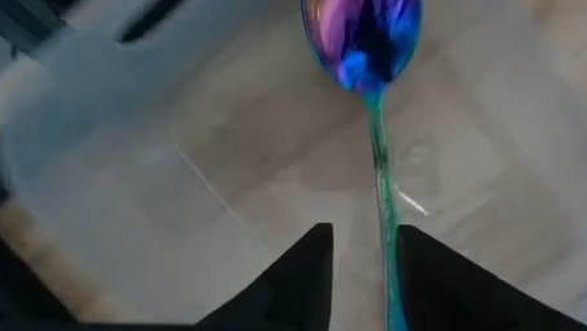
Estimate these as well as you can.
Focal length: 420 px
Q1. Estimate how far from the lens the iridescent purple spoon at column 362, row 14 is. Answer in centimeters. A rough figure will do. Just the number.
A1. 14

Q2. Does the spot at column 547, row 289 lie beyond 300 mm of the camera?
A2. no

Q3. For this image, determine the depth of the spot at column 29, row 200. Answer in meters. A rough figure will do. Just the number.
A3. 0.20

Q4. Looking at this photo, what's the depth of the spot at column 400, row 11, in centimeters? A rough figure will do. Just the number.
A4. 14

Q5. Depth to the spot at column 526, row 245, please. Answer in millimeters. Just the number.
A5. 184

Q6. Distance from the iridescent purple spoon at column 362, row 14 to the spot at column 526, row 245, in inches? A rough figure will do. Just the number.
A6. 5

